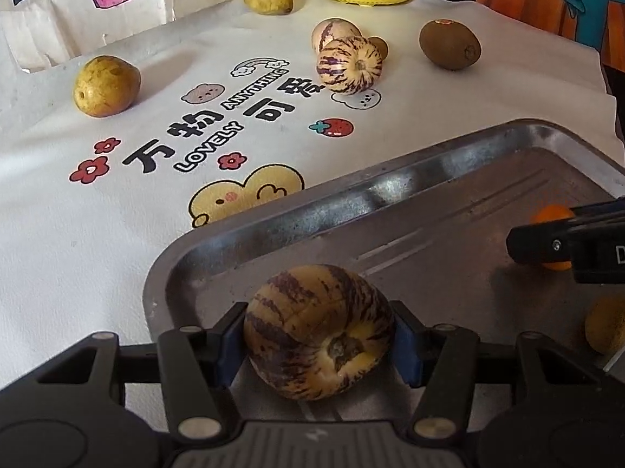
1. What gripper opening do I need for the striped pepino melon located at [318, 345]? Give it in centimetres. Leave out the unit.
5
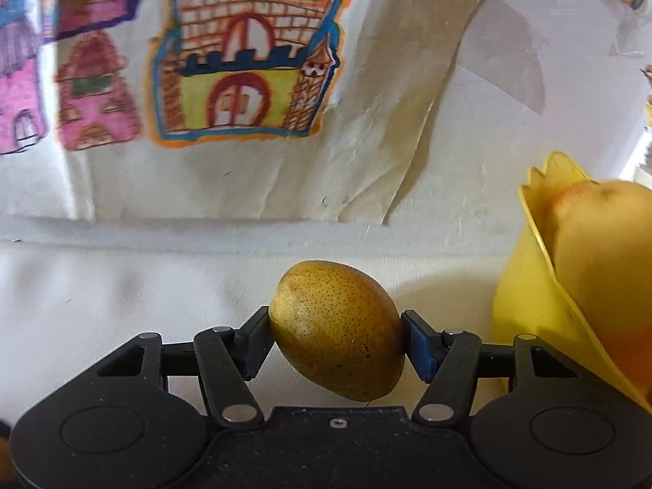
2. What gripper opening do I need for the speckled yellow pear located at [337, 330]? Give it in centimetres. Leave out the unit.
5
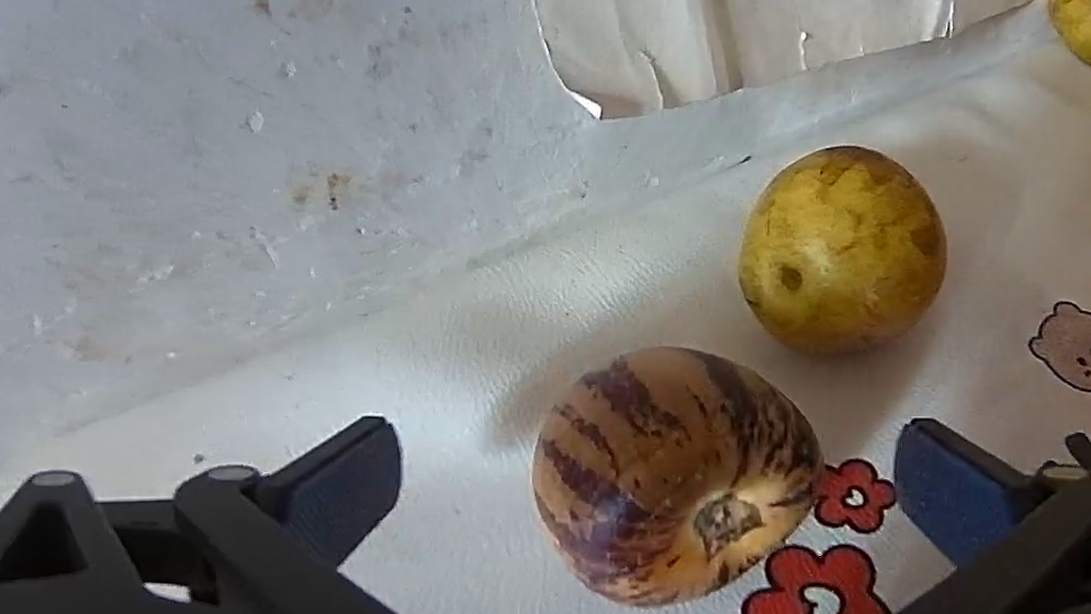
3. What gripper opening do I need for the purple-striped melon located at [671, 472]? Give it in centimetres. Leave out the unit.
5
